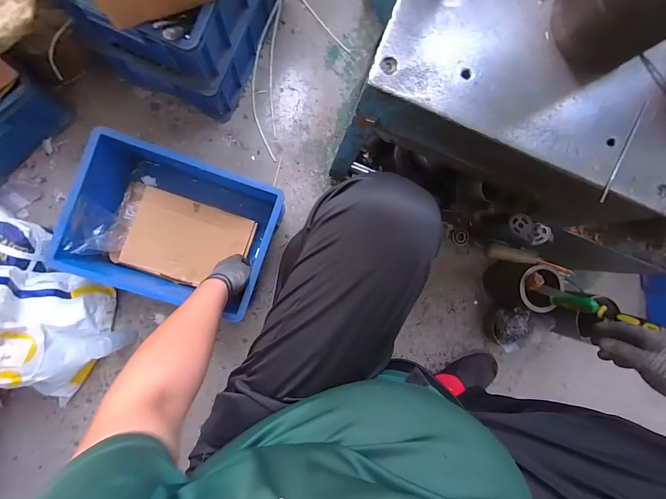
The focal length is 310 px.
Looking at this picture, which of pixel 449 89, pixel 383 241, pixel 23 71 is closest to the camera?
pixel 383 241

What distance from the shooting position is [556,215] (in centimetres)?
76.1

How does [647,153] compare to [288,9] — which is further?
[288,9]

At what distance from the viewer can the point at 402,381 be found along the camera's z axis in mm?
399

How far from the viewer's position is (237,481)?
21.0 cm

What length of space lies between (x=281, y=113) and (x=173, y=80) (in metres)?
0.253

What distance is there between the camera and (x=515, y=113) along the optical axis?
0.415 metres

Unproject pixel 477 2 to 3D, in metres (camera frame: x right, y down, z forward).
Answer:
(0.187, -0.319, 0.401)

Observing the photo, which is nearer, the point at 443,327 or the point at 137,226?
the point at 137,226

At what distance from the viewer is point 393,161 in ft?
2.460

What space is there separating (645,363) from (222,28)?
2.855 feet

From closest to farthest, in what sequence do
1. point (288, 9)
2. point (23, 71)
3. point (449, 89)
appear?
point (449, 89)
point (23, 71)
point (288, 9)

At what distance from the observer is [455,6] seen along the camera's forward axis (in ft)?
1.308

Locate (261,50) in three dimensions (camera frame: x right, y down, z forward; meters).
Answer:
(-0.182, -0.511, 0.796)

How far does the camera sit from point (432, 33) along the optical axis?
39.8 cm

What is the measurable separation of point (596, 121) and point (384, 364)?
17.22 inches

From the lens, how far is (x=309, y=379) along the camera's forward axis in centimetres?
36.7

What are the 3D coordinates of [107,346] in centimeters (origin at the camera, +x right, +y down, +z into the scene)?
(-47.6, 20.5, 65.6)

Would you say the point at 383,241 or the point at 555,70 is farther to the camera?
the point at 555,70

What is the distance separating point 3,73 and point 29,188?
0.271 metres

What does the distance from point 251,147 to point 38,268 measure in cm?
54.3

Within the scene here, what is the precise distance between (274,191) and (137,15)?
1.155 ft

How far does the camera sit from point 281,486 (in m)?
0.204
